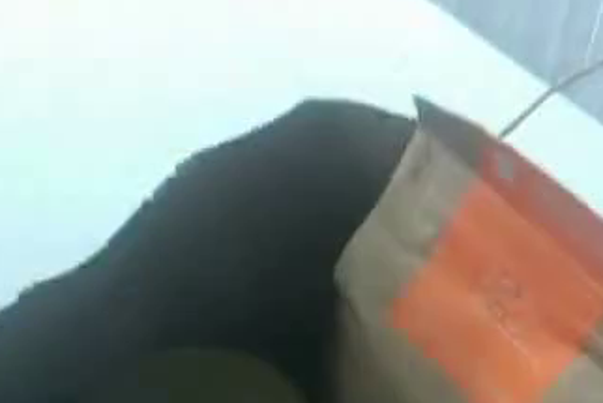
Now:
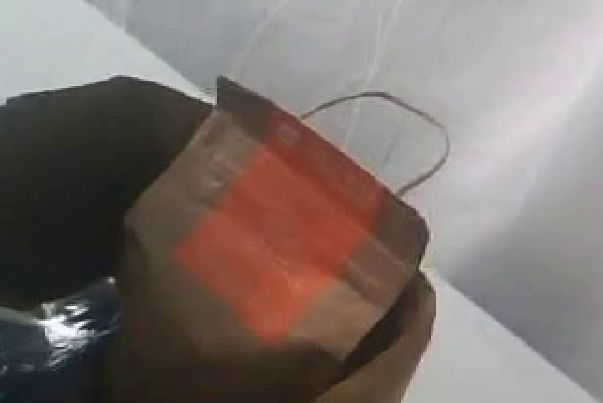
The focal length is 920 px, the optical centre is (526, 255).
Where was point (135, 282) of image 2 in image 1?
[353, 346]
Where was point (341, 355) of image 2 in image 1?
out of view
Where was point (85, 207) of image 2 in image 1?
[294, 247]
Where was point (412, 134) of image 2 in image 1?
out of view
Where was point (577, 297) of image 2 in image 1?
out of view
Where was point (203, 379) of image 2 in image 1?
out of view
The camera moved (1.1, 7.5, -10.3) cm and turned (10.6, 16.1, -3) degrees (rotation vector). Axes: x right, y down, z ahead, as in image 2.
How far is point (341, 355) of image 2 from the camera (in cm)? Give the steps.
Match in image 1: out of view, so can't triangulate
Depth by eye ≈ 37.4 cm
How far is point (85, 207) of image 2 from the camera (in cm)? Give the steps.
Match in image 1: (294, 247)
Lens distortion: small
With the camera's turn undone = (294, 247) rotated by (-10.6, -16.1, 3) degrees = (-22, 408)
Disparity in y = 408 - 207 = 201 px
Pixels from centre = 408 - 255 = 153 px
Depth = (focal length · move down - pixels from centre · move ahead) / disparity = (920 · 7.5 - 153 · (-10.3)) / 201 = (6900 - (-1575.9)) / 201 = 8475.9 / 201 = 42.2 cm
